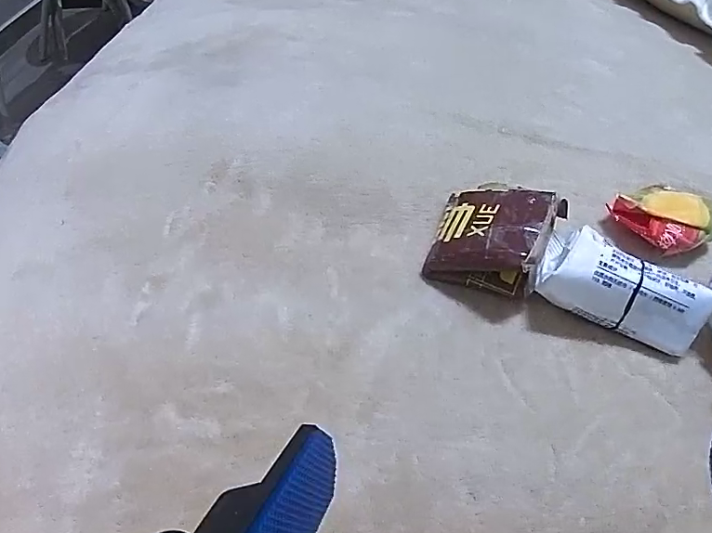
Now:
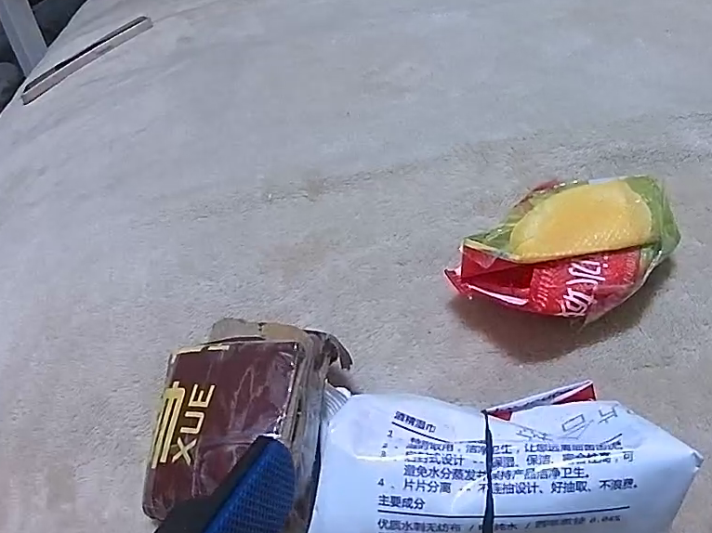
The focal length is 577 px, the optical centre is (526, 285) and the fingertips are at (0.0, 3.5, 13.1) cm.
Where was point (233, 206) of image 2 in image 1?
[481, 127]
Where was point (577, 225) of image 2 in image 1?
[675, 206]
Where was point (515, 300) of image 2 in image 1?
[639, 229]
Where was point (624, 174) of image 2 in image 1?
[698, 195]
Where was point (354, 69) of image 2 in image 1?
[543, 78]
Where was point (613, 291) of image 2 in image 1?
[684, 241]
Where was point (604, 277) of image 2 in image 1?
[681, 234]
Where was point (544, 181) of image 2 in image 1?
[656, 184]
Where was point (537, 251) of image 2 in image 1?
[655, 210]
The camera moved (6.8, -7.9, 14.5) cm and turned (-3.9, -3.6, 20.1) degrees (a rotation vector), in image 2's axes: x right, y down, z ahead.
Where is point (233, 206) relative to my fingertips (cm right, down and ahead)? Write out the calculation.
In image 1: (481, 127)
Lens distortion: too large to triangulate
Depth: about 20.0 cm
Right of the camera: about -11.3 cm
Down from the camera: about -3.0 cm
From the fingertips = (right, down, depth) - fingertips = (-11.3, -3.0, 20.0) - (0.0, 3.5, 13.1) = (-11.3, -6.5, 6.9) cm
If I closed now, would that point be between the fingertips? no
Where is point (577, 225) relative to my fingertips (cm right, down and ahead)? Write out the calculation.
In image 1: (675, 206)
Lens distortion: small
With the camera's turn undone = (675, 206) rotated by (3.9, 3.6, -20.1) degrees = (671, 110)
Parallax in y = 110 - 225 = -115 px
Pixels from centre = 110 - 285 = -175 px
Depth = (focal length * move down - pixels from centre * move ahead) / parallax = (577 * (-7.9) - (-175) * 14.5) / (-115) = (-4558.3 - (-2537.5)) / (-115) = -2020.8 / (-115) = 17.6 cm
Right of the camera = (x - centre x) * depth / focal length = (577 - 526) * 17.6 / 577 = 1.6 cm
Down from the camera = (y - centre y) * depth / focal length = (225 - 285) * 17.6 / 577 = -1.8 cm
From the fingertips = (right, down, depth) - fingertips = (1.6, -1.8, 17.6) - (0.0, 3.5, 13.1) = (1.6, -5.3, 4.5) cm
If I closed now, would that point be between the fingertips? no
